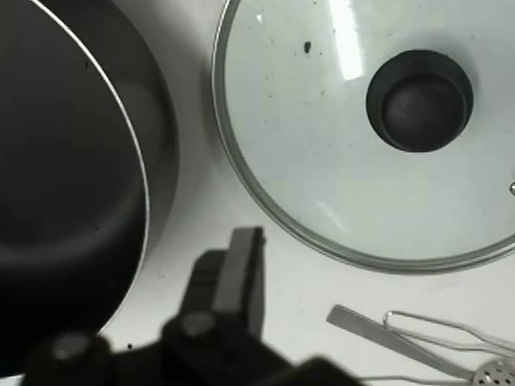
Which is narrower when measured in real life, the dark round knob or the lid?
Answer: the dark round knob
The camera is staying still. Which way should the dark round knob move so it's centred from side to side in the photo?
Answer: left
